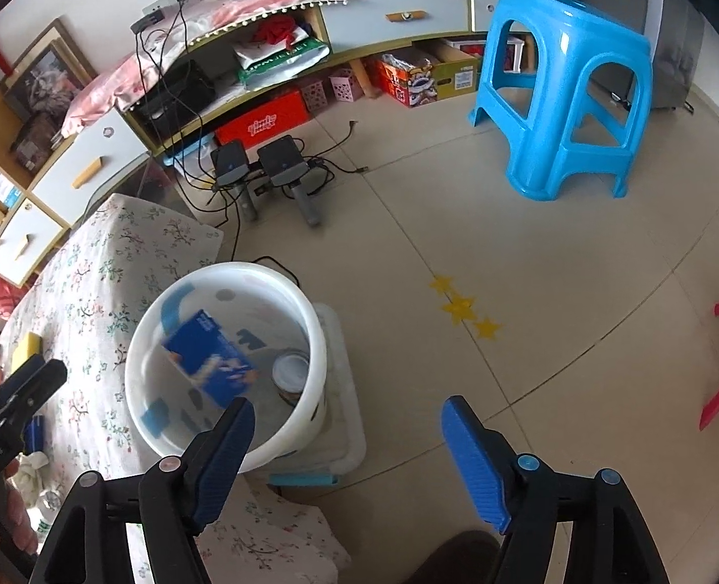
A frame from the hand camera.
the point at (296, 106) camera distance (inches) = 32.4
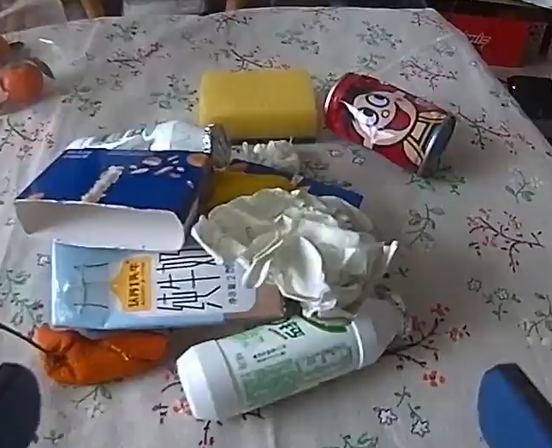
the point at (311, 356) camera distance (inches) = 9.4
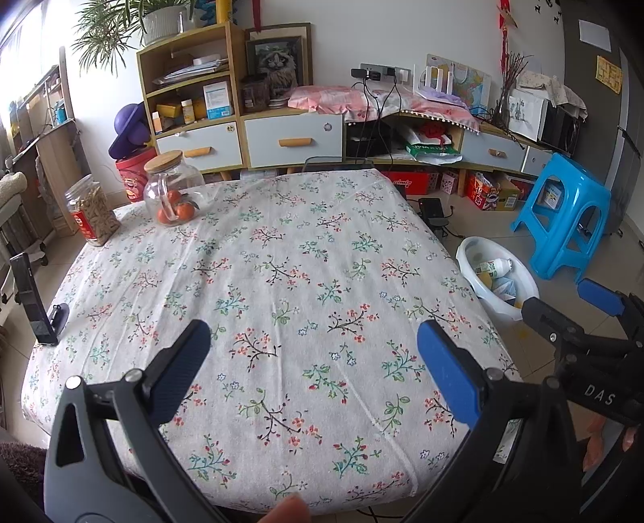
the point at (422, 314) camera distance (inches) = 10.8
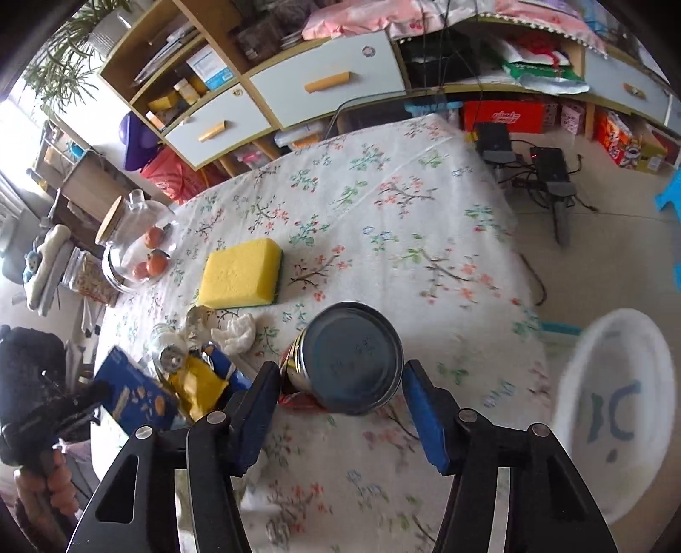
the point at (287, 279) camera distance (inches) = 9.6
